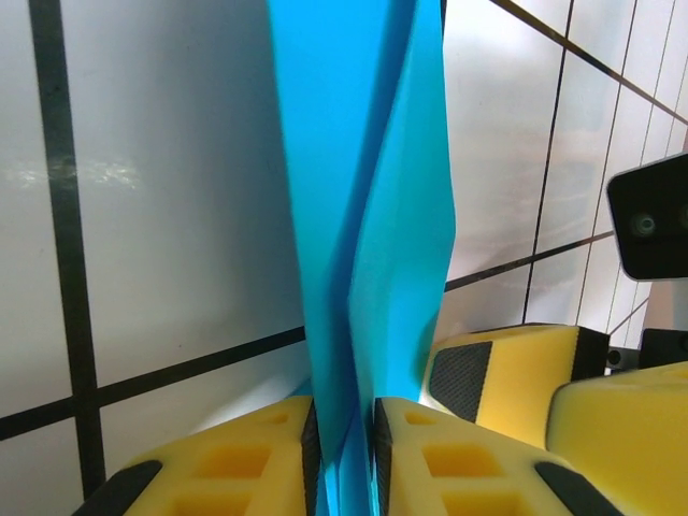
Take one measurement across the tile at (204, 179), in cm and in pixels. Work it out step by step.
Physical span ≈ 4.1 cm
Edge pixels: (81, 192), (284, 172)
Apparent span = √((284 − 81)² + (192 − 172)²) = 204 px
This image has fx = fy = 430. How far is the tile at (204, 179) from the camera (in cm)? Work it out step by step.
Depth = focal length × physical span ÷ apparent span = 430 × 4.1 ÷ 204 = 8.6 cm
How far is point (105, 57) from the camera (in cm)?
6.7
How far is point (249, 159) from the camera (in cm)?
8.9
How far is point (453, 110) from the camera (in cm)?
13.8
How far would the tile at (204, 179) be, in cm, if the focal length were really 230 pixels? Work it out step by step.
Depth = focal length × physical span ÷ apparent span = 230 × 4.1 ÷ 204 = 4.6 cm
